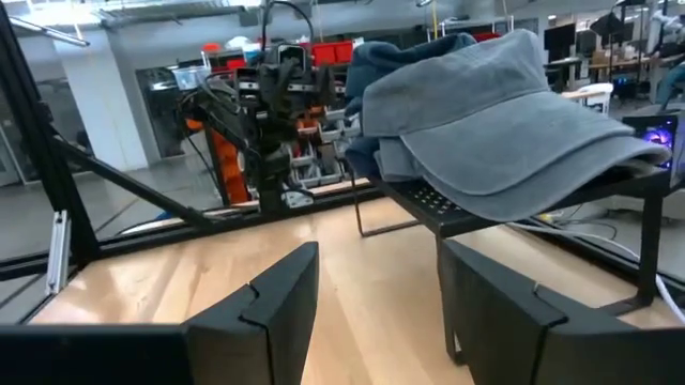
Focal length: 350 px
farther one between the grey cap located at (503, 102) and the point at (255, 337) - The grey cap located at (503, 102).
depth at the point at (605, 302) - 348 mm.
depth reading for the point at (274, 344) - 61 mm.
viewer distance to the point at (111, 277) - 581 mm.
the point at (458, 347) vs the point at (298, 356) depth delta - 229 mm.
